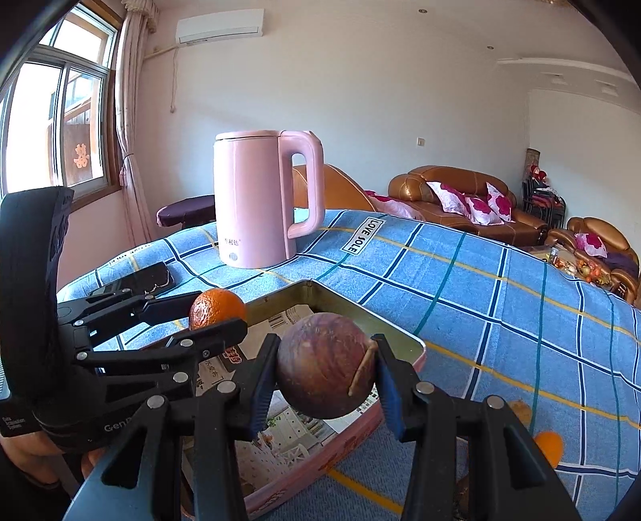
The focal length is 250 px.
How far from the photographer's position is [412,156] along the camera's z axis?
232.3cm

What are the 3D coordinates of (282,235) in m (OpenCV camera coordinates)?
(-0.065, -0.065, 0.381)

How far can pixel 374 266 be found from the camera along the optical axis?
35.5 cm

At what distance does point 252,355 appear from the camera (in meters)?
0.22

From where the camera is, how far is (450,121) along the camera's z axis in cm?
221.2

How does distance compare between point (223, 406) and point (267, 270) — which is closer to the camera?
point (223, 406)

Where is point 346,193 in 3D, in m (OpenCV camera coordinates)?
(0.111, -0.393, 1.123)

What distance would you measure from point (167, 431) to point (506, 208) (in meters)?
3.24

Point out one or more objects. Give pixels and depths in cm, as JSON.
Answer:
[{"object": "passion fruit", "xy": [324, 365], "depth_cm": 8.8}]

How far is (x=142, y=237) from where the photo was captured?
1.61 meters

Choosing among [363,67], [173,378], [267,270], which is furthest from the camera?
[363,67]

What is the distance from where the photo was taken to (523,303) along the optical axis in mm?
248

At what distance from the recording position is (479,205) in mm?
2050

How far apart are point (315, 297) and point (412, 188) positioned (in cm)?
223.0

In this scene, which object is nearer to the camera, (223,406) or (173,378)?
(223,406)

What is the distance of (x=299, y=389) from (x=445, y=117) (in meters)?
3.16

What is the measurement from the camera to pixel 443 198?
1966 millimetres

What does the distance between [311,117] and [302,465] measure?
239.0 cm
